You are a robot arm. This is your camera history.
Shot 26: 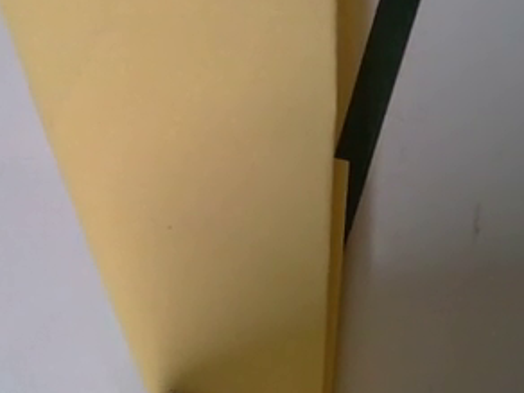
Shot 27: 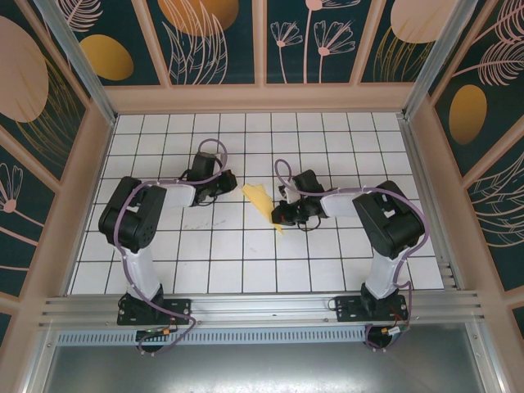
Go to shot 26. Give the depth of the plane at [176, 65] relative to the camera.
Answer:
About 0.080 m
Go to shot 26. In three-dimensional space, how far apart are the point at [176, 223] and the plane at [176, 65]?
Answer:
About 0.019 m
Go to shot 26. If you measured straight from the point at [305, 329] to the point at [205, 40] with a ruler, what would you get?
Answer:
About 0.033 m
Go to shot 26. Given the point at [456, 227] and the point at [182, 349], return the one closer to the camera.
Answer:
The point at [456, 227]
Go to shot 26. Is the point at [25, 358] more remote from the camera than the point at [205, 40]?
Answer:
Yes
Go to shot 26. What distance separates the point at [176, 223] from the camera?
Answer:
About 0.086 m
